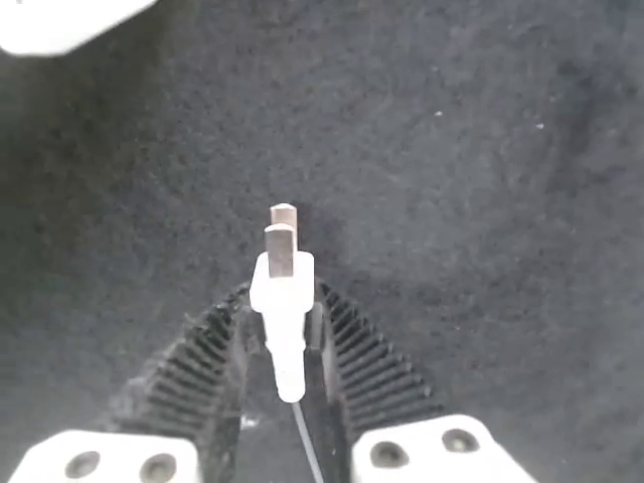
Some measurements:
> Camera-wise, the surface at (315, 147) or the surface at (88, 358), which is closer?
The surface at (315, 147)
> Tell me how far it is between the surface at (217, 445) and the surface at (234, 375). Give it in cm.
About 1.6 cm
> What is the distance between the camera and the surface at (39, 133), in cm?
About 11.0 cm
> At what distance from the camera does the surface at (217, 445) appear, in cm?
About 8.2 cm
